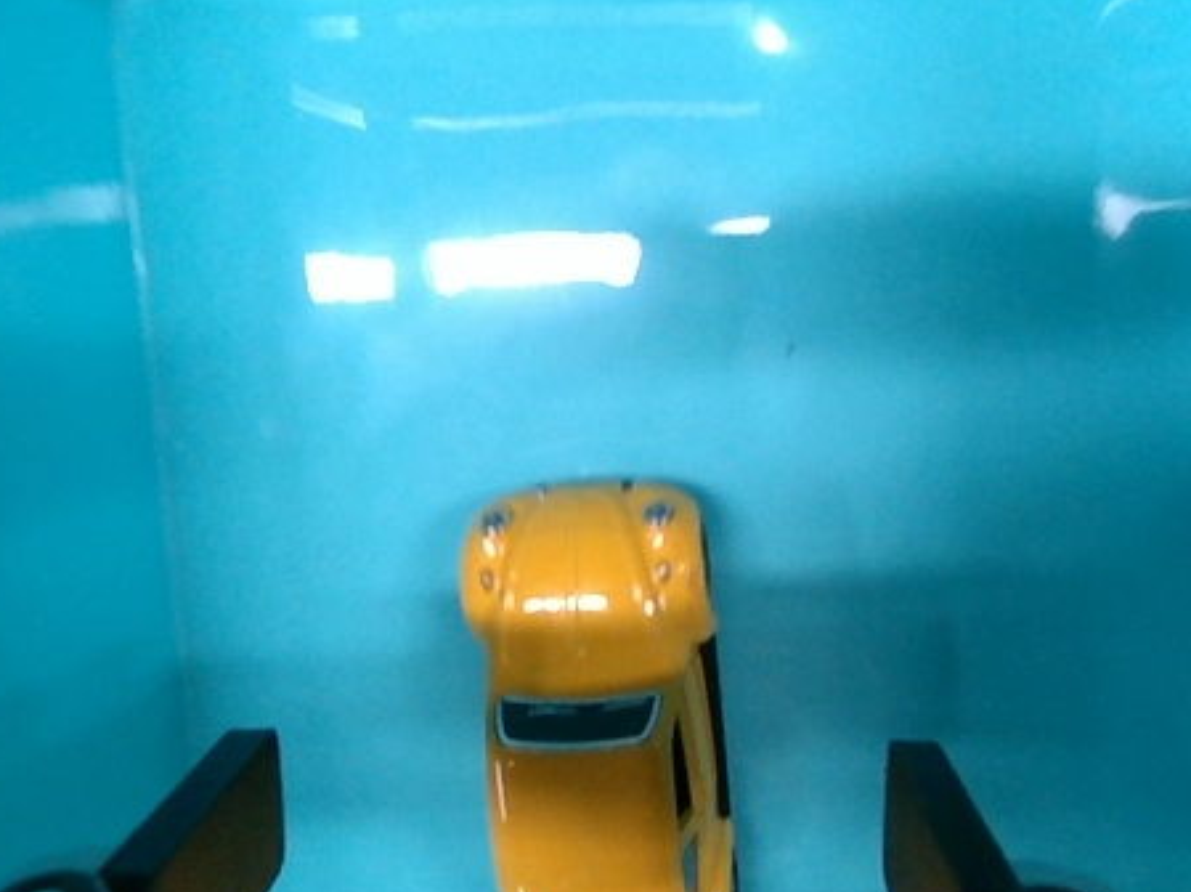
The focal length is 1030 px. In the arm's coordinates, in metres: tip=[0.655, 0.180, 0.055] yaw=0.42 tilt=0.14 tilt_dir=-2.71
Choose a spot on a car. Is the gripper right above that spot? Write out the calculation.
Car: at (584, 595)
Spot straight below the gripper: (605, 752)
Offset right in the image ≈ -0.006 m
Offset up in the image ≈ 0.024 m
Image right, in the arm's axes = (cos(yaw), sin(yaw)) = (cos(0.42), sin(0.42)) = (0.913, 0.408)
Image up, in the arm's axes = (-sin(yaw), cos(yaw)) = (-0.408, 0.913)
Move = offset right · image right + offset up · image up = -0.006 · (0.913, 0.408) + 0.024 · (-0.408, 0.913) = (-0.015, 0.019) m
Target = tip + move = (0.655, 0.180) + (-0.015, 0.019) = (0.640, 0.199) m
Length of the move = √((-0.015)² + 0.019²) = 0.024 m
Lined up (within 0.02 m)? 0.024 ≥ 0.02, so no
